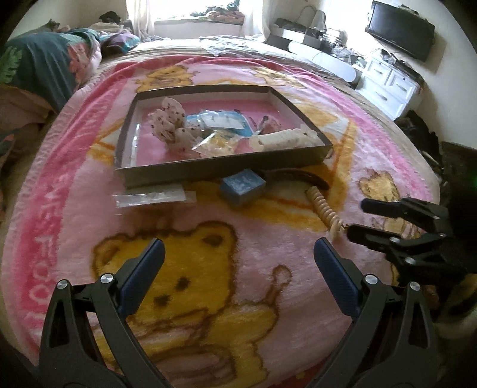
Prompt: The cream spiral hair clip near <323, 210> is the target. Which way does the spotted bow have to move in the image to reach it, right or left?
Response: Right.

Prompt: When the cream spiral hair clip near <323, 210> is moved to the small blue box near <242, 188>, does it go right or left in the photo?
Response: Left.

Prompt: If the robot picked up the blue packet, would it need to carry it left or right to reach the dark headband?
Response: Right.

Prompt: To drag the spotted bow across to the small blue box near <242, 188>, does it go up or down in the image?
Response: Down.

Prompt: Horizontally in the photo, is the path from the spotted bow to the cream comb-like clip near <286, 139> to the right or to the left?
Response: Right.

